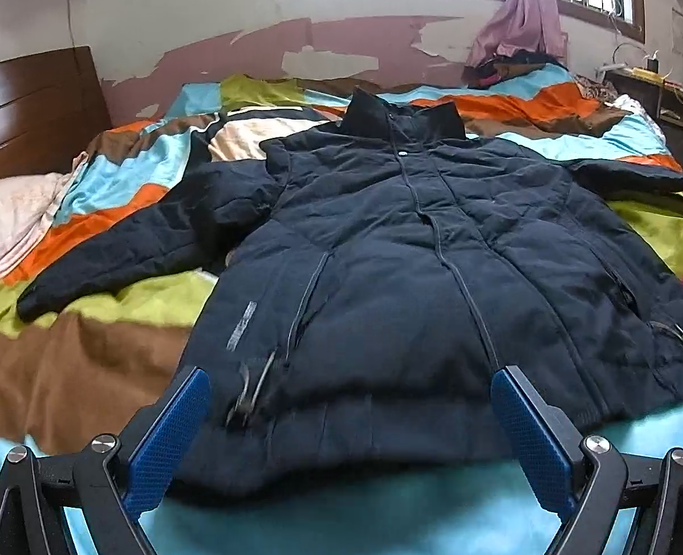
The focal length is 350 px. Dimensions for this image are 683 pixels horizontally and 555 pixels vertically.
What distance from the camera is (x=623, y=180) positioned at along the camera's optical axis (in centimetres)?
36.6

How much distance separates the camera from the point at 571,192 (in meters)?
0.39

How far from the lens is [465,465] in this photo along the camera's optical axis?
0.15 m

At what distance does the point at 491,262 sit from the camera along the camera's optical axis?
270mm

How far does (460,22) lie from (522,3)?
27.9 cm

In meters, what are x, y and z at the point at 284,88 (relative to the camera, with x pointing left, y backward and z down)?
(0.187, -0.995, -0.608)

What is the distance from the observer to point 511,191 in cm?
42.9

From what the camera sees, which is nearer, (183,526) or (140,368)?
(183,526)

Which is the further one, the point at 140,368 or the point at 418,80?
the point at 418,80

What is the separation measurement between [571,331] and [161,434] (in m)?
0.21

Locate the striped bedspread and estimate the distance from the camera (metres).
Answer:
[357,554], 0.119 metres

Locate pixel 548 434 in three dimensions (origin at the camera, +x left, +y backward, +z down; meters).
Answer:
(-0.053, -0.072, 0.041)

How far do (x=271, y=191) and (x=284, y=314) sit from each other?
28.7cm

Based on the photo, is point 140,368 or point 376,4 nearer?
point 140,368

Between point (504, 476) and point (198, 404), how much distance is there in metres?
0.15

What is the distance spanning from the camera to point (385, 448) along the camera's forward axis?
0.432 feet

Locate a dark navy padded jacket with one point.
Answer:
(420,274)

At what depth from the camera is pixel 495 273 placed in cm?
24.9

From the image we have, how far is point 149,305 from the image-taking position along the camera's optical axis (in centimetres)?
31.6
